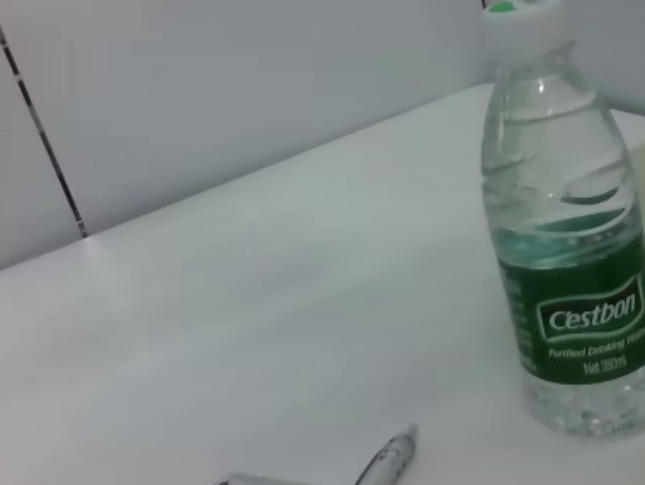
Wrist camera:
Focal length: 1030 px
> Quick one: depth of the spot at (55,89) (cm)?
81.2
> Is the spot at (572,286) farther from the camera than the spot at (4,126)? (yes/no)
No
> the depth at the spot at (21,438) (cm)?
56.3
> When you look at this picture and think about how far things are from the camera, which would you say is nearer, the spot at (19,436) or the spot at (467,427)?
spot at (467,427)
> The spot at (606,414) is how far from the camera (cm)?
40.7
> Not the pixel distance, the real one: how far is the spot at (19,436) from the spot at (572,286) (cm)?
32.6
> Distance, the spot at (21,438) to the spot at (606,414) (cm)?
31.7
